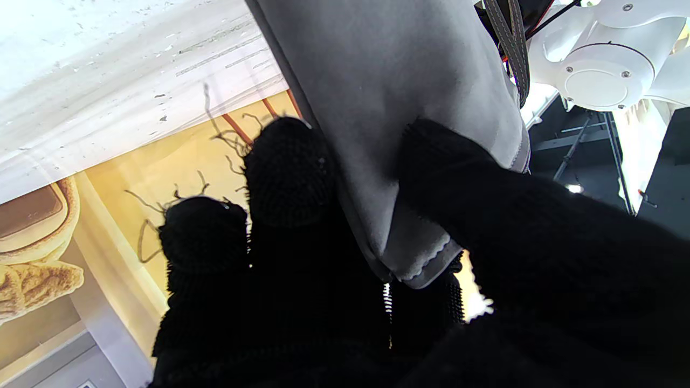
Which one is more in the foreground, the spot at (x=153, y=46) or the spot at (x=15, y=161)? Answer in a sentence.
Between the spot at (x=153, y=46) and the spot at (x=15, y=161), the one that comes first in depth is the spot at (x=153, y=46).
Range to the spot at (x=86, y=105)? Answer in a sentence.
The distance from the camera to the spot at (x=86, y=105) is 24.7 cm.
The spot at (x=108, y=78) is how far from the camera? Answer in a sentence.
The distance from the camera to the spot at (x=108, y=78) is 22.4 cm.
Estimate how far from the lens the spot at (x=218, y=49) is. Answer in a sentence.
The distance from the camera to the spot at (x=218, y=49) is 27.6 cm.
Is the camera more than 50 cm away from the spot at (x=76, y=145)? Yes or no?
no
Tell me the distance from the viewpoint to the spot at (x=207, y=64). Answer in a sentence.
The range from the camera to the spot at (x=207, y=64) is 29.6 cm.
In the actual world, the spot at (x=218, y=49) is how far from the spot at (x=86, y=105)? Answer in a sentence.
distance from the spot at (x=218, y=49) to the spot at (x=86, y=105) is roughly 12.1 cm
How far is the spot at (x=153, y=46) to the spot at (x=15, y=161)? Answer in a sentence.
The Euclidean distance from the spot at (x=153, y=46) to the spot at (x=15, y=161) measures 20.5 cm.
